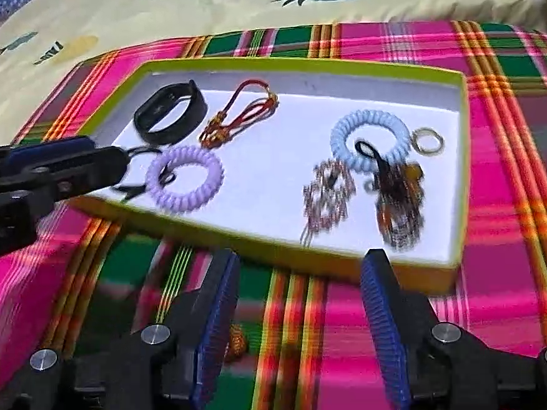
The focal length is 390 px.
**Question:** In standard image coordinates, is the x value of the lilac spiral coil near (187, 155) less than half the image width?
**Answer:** Yes

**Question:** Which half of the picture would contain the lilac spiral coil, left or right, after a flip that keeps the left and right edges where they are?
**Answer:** Left

